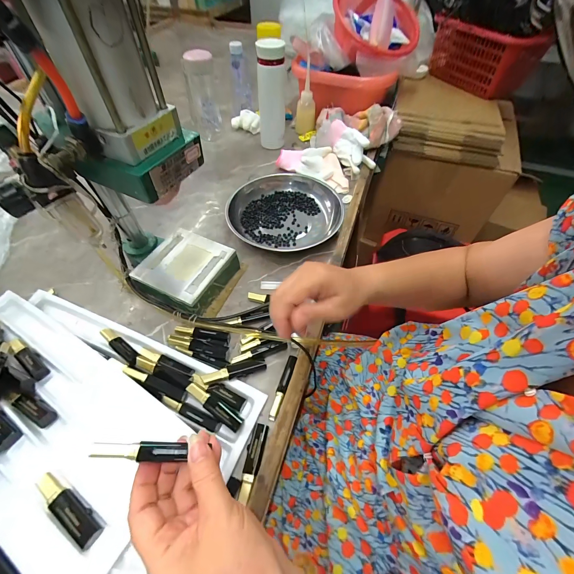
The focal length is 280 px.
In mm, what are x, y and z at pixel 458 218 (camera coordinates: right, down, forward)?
(499, -200, 816)

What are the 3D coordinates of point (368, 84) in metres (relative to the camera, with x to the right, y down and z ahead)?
(0.202, -0.501, 0.696)

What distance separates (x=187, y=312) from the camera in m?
0.431

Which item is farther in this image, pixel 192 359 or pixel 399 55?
pixel 399 55

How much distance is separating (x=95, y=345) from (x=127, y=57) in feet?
1.172

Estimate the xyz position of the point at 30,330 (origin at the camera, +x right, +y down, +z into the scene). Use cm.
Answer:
(-36.4, 6.2, 39.8)

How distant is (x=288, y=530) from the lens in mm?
353

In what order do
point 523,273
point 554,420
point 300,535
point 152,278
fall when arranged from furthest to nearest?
1. point 152,278
2. point 300,535
3. point 523,273
4. point 554,420

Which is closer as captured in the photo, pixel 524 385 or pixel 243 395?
pixel 524 385

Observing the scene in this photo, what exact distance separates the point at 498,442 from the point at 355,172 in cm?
58.5

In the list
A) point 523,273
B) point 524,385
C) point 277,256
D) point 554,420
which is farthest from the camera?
point 277,256

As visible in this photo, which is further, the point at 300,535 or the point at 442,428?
the point at 300,535

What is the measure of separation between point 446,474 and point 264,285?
13.94 inches

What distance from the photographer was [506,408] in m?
0.182

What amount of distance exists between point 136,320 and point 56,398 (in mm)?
141

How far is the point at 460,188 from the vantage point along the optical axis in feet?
2.487

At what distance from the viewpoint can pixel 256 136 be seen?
0.756 metres

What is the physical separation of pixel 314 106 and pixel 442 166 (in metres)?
0.399

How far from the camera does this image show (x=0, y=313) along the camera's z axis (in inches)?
16.50

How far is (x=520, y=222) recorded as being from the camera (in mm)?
1159

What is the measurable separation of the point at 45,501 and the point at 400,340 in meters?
0.459

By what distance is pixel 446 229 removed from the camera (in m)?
0.854

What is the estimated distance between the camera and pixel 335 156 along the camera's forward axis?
67.5cm
